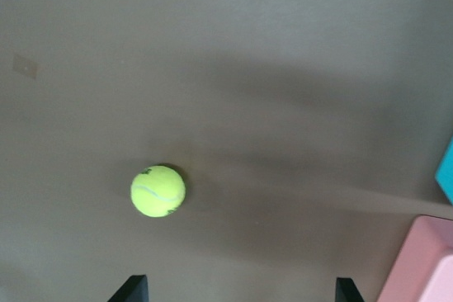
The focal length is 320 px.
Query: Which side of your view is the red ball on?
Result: The ball is yellow-green, not red; it's on the left.
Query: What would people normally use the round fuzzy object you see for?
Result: Playing tennis.
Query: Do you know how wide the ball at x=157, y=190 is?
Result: About 6.9 centimetres.
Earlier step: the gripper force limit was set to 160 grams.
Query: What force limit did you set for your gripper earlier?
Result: 160 grams.
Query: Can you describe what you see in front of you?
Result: A yellow-green tennis ball sits on a plain grey surface, with parts of a pink object and a blue object at the right edge and dark gripper tips at the bottom.
